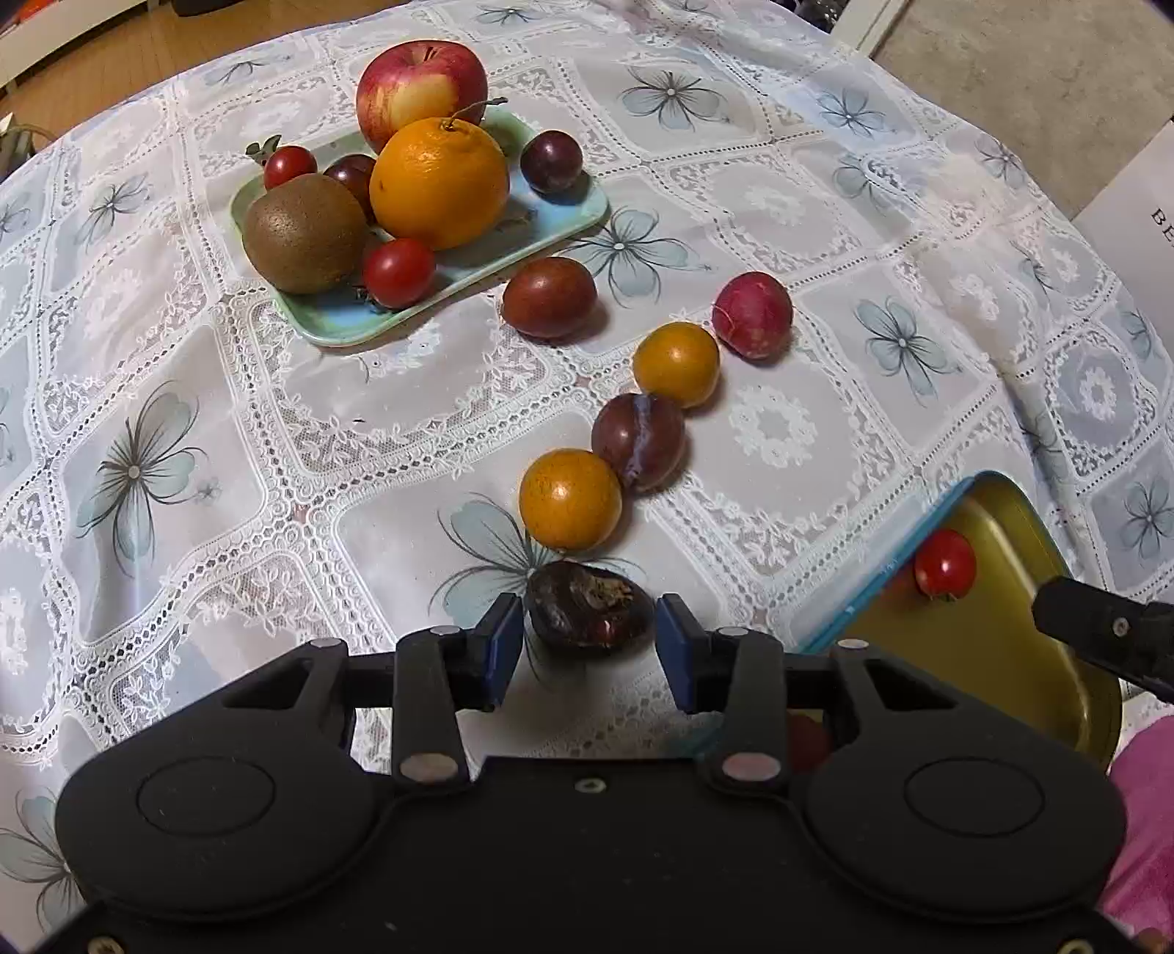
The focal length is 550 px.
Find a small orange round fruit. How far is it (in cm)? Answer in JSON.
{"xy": [571, 500], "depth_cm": 18.8}
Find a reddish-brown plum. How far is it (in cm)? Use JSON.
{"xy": [549, 296], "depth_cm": 22.5}
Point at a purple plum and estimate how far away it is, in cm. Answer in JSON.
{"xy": [638, 439], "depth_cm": 20.6}
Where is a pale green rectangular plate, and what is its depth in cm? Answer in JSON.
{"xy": [330, 323], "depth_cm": 22.4}
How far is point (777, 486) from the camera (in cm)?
23.4
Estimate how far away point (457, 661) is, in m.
0.100
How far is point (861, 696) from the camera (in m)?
0.073
